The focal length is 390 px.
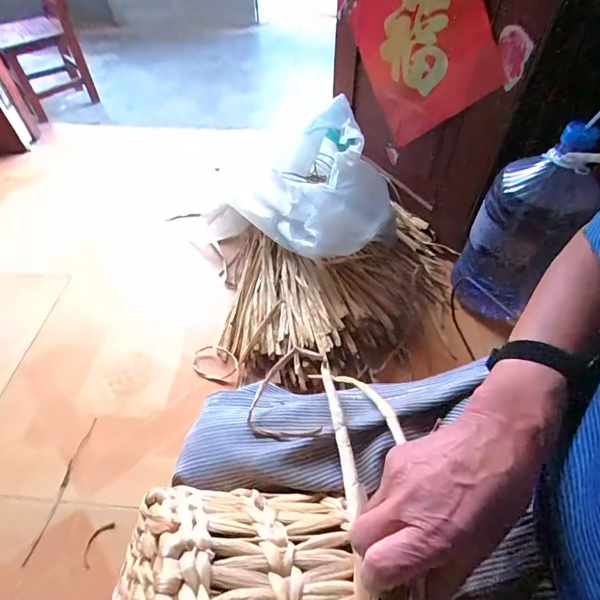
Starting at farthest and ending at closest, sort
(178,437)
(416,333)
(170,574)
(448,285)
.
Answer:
(448,285)
(416,333)
(178,437)
(170,574)

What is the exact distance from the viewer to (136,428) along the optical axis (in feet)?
2.859

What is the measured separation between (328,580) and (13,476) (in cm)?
84.2

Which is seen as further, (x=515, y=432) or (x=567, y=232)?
(x=567, y=232)

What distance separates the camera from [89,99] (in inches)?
73.70

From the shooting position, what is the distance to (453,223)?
1258 millimetres

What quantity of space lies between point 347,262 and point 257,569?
2.591ft

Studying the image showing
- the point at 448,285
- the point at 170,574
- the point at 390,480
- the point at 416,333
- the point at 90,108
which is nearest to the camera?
the point at 170,574

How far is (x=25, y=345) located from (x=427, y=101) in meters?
1.239

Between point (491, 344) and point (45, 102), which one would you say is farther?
point (45, 102)

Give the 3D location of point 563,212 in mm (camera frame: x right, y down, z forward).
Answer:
(570, -189, 846)

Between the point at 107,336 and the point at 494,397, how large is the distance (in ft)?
3.385

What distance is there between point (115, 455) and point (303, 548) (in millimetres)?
696

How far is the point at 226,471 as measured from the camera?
39.8 cm

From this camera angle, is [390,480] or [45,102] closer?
[390,480]

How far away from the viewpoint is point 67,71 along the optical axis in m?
1.823

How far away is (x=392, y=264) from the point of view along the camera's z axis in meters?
1.051

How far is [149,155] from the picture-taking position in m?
1.536

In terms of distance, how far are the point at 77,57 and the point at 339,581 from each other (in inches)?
86.07

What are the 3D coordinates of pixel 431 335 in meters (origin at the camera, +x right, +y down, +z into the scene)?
(0.343, 0.093, 1.022)

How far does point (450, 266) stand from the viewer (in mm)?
1139

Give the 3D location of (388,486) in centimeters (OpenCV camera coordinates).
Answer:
(6.4, 13.4, 28.2)

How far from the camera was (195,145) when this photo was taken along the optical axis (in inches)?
59.25
